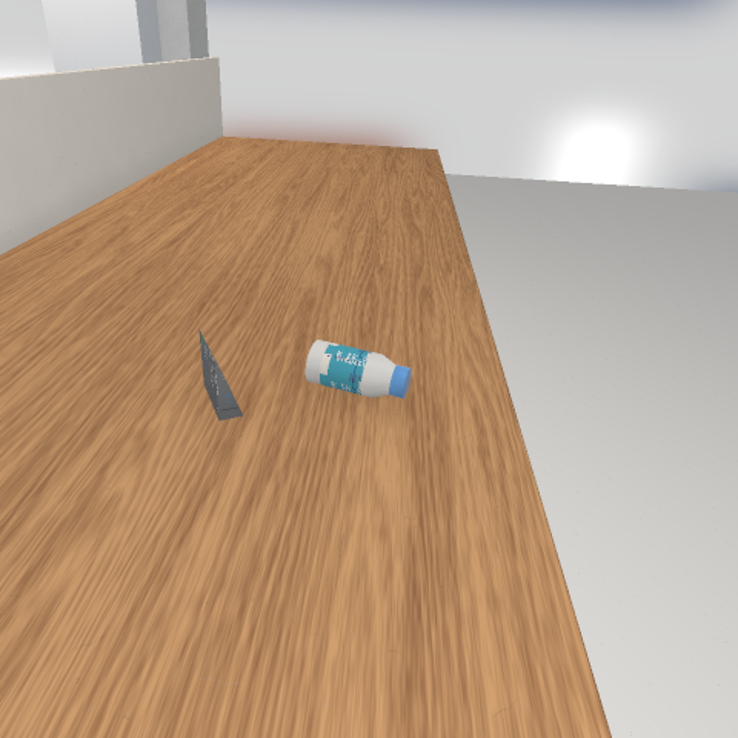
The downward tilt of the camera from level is 31°.
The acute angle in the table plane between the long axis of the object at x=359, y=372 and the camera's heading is 75°.
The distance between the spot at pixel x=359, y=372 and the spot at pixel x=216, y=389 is 0.133 m.
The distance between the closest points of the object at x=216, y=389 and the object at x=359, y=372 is 0.071 m.
